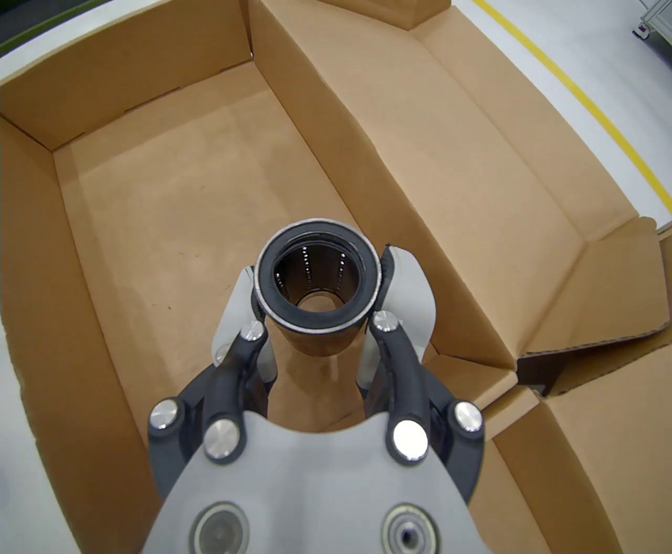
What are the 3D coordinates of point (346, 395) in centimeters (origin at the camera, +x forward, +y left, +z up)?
(16.8, -1.3, -8.7)

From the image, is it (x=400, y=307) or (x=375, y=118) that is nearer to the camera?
(x=400, y=307)

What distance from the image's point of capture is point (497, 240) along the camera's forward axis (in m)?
0.138

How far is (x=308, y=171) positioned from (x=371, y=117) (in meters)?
0.074

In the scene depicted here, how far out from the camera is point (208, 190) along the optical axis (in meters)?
0.200

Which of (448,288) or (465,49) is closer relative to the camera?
(448,288)

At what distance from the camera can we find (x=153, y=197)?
0.198 m

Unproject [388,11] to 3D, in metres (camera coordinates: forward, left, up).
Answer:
(0.243, -0.066, 0.267)

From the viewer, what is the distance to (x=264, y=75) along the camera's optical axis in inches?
8.79

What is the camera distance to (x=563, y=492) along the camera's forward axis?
119 mm

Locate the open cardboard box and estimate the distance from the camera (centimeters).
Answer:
(157, 183), 20.1 centimeters

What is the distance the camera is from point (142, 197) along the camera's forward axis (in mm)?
198

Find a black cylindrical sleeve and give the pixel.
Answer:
(321, 335)

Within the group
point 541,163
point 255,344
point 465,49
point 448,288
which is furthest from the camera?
point 465,49

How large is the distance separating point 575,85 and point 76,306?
6.419 feet

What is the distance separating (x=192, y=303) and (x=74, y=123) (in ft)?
0.628

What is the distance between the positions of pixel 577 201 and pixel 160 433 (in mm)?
342

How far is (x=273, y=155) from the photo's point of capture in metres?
0.208

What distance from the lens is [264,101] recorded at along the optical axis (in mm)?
221
